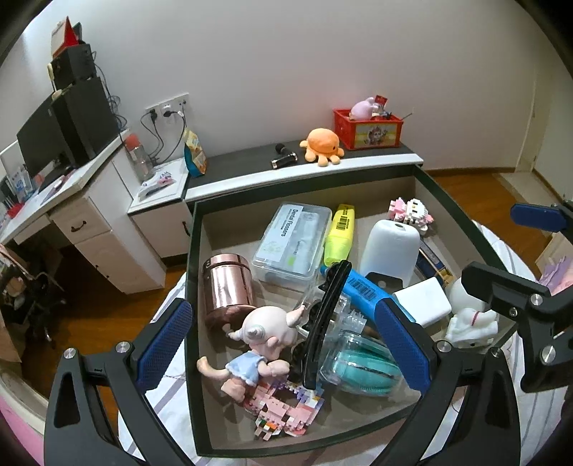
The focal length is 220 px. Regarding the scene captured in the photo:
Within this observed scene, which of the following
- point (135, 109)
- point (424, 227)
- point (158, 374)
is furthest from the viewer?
point (135, 109)

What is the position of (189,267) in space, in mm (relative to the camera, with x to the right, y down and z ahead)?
(-77, 27, 173)

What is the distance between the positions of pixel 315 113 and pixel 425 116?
814 mm

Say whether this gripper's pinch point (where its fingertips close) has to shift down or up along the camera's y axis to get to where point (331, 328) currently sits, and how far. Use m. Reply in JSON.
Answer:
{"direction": "down", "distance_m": 0.026}

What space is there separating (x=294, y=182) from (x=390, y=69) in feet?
4.072

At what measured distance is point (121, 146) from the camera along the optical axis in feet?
2.625

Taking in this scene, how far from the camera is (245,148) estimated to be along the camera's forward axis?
3.707ft

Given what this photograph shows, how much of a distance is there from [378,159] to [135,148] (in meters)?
1.183

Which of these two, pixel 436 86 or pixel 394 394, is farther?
pixel 436 86

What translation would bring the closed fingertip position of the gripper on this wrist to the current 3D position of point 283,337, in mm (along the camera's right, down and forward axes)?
(2, 34, 7)

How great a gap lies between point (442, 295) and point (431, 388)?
0.479 feet

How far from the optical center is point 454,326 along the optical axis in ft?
0.431

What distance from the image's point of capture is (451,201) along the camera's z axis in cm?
19.0

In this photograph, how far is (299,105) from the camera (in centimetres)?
100.1

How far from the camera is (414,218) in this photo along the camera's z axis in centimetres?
21.5

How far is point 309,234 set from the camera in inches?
8.29

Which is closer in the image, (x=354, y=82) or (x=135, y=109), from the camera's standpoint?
(x=135, y=109)

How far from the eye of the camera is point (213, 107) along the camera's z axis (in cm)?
93.0

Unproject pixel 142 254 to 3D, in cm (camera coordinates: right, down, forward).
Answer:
(-67.0, 9.1, 91.5)

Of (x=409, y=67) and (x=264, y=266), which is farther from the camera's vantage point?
(x=409, y=67)

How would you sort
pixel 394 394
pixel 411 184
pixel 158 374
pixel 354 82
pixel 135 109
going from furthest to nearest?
pixel 354 82, pixel 135 109, pixel 411 184, pixel 394 394, pixel 158 374

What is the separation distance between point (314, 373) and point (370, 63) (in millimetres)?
1328

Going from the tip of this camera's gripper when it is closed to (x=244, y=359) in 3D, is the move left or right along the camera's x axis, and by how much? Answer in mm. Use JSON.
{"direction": "left", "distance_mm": 24}

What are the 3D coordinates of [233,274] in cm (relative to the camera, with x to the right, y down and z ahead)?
(-3.9, 3.1, 17.6)

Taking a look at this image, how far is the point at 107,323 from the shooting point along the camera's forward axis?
35.62 inches

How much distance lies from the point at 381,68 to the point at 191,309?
1.367m

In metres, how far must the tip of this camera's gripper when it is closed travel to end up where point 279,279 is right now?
0.066
